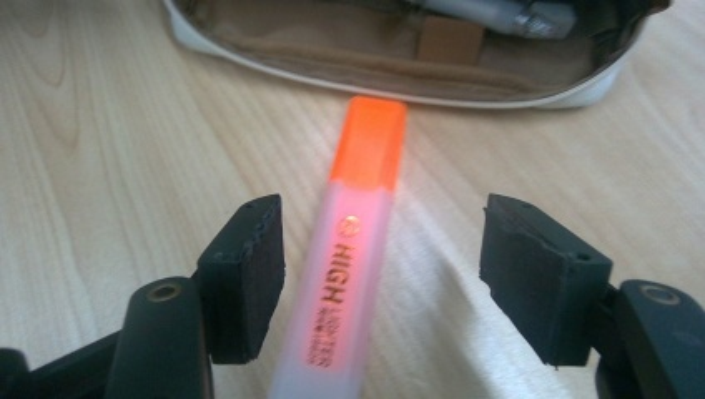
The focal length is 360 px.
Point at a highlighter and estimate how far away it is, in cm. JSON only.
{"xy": [354, 256], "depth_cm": 11.4}
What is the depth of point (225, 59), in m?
0.170
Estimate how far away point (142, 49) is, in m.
0.174
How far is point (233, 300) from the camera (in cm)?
6.7
